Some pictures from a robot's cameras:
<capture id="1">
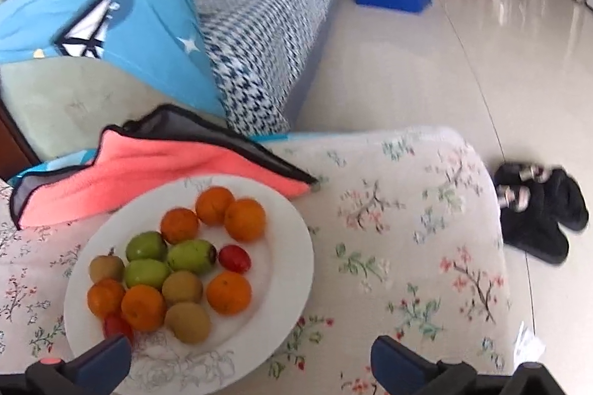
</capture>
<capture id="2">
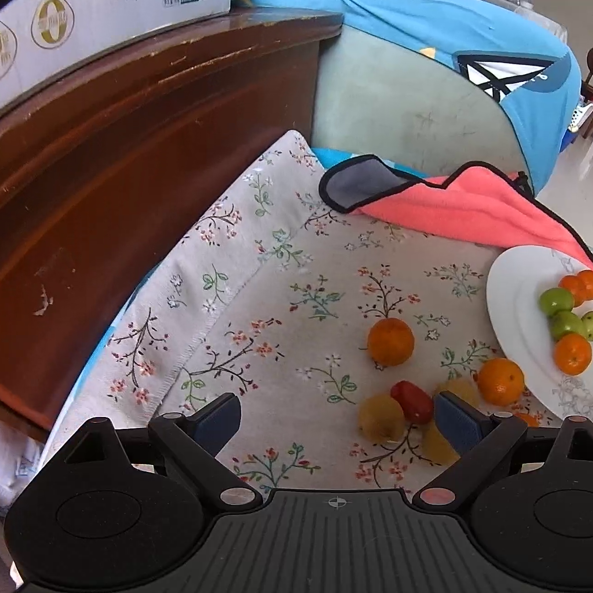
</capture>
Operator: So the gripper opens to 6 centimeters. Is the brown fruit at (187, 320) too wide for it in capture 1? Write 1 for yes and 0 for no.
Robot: 0
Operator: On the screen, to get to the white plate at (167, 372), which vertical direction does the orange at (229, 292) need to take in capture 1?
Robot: down
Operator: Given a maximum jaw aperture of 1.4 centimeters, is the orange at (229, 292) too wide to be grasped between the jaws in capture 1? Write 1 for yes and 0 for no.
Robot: 1
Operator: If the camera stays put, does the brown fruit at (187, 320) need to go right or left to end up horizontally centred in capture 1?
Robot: right
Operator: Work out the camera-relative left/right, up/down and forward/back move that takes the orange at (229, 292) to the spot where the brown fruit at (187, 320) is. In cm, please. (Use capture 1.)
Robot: left 2.7 centimeters; down 1.8 centimeters; back 0.6 centimeters
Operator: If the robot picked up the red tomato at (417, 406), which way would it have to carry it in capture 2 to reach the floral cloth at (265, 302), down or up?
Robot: up
